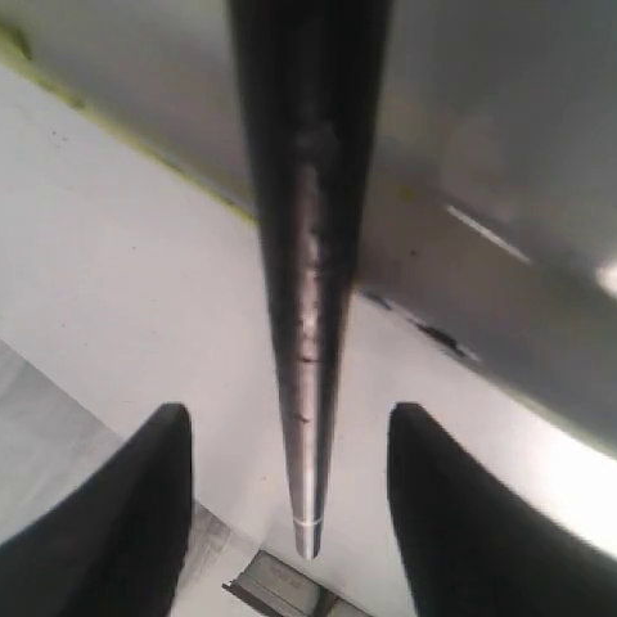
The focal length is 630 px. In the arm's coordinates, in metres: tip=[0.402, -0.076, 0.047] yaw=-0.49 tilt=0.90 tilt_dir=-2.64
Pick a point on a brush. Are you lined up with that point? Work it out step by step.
Brush: at (309, 257)
Where the gripper would land, going straight down: (364, 340)
Error right in the image ≈ -0.007 m
Error up in the image ≈ 0.046 m
Image right, in the arm's axes = (cos(yaw), sin(yaw)) = (cos(-0.49), sin(-0.49)) = (0.882, -0.471)
Image up, in the arm's axes = (-sin(yaw), cos(yaw)) = (0.471, 0.882)
Move = error right × image right + error up × image up = -0.007 × (0.882, -0.471) + 0.046 × (0.471, 0.882) = (0.015, 0.044) m
Goal = tip + move = (0.402, -0.076) + (0.015, 0.044) = (0.417, -0.032) m
Length of the move = √(0.015² + 0.044²) = 0.046 m
Lined up (within 0.02 m)? 0.046 ≥ 0.02, so no
